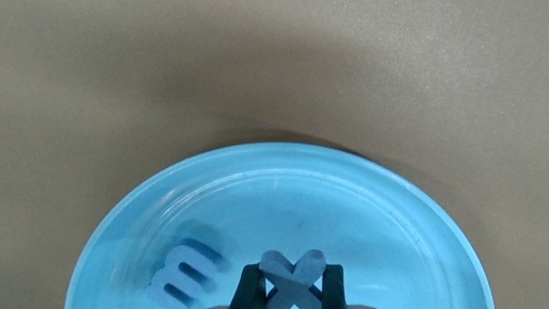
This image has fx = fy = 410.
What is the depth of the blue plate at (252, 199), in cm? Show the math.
Real size ~ 16.9 cm
Edges: (83, 251), (472, 250)
Size in the image = sqrt((472 - 83)**2 + (251 - 250)**2) = 389 px
Distance = focal length * real size / size in the image = 410 * 16.9 / 389 = 17.8 cm
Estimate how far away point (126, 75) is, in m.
0.187
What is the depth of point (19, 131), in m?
0.192
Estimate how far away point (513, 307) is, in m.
0.209
